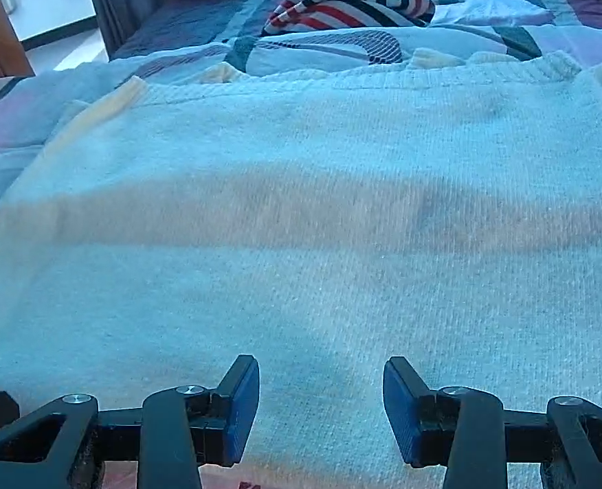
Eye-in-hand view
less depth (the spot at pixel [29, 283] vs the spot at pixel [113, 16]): The spot at pixel [29, 283].
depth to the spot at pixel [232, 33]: 1199 millimetres.
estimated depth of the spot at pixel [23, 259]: 271 millimetres.
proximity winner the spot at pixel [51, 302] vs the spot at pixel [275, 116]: The spot at pixel [51, 302].
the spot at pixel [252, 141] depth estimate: 286 millimetres.
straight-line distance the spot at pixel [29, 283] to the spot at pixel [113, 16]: 1792 millimetres.
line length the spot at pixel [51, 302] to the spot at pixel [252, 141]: 142 millimetres.
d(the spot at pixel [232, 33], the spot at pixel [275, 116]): 1018 millimetres.
